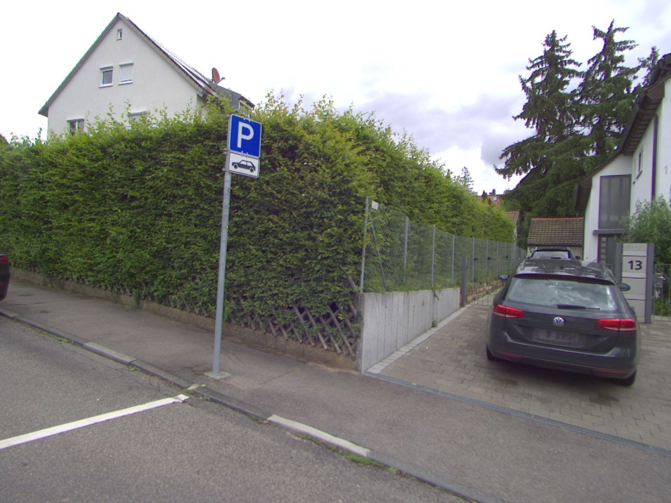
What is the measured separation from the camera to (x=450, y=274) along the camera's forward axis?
41.2ft

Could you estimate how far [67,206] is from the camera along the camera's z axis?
830cm

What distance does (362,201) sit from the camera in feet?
19.1

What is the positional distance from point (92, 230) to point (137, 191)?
149 cm

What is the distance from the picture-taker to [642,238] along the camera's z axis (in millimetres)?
11068

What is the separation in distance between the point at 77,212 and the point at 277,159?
16.6 feet

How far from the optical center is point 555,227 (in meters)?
29.5

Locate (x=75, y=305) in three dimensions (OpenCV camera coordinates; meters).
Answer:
(-4.96, 0.99, 7.63)

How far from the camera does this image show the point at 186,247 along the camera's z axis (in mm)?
6848

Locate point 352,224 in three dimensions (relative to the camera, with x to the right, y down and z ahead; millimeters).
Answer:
(214, -340, 5553)

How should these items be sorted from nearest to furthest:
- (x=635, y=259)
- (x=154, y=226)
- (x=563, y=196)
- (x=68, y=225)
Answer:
1. (x=154, y=226)
2. (x=68, y=225)
3. (x=635, y=259)
4. (x=563, y=196)

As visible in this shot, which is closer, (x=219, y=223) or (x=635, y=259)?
(x=219, y=223)

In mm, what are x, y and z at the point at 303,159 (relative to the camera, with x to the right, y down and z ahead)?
(-460, -1280, 5973)

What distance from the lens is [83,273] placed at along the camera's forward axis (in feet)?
27.4

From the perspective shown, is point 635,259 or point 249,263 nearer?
point 249,263

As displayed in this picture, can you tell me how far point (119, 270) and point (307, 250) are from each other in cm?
432

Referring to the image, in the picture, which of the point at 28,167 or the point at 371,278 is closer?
the point at 371,278

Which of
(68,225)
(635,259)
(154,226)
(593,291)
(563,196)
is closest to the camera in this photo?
(593,291)

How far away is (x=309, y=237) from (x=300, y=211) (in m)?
0.40

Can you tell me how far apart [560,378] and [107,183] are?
8.12 m

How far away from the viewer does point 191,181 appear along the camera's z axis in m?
6.64

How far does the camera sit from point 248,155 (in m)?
4.91

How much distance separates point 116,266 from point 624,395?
27.3 ft
